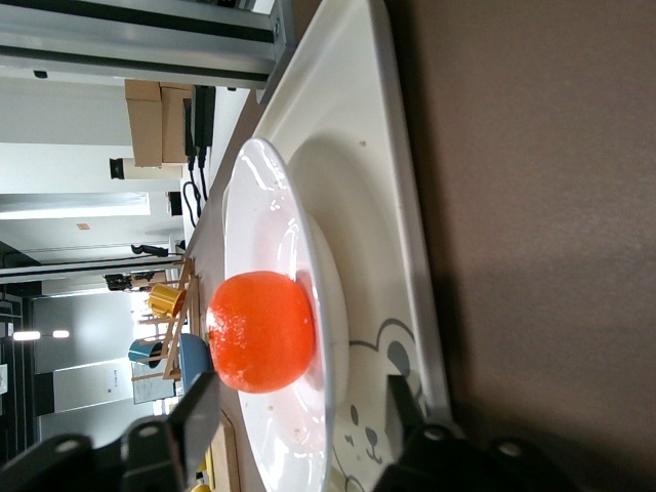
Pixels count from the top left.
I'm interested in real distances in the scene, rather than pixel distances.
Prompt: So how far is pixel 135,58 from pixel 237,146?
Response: About 211 mm

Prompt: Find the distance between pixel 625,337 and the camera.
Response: About 88 mm

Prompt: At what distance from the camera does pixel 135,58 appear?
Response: About 234 mm

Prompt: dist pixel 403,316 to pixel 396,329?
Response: About 9 mm

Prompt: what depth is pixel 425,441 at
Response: About 108 mm

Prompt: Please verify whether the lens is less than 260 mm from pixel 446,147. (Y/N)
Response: Y

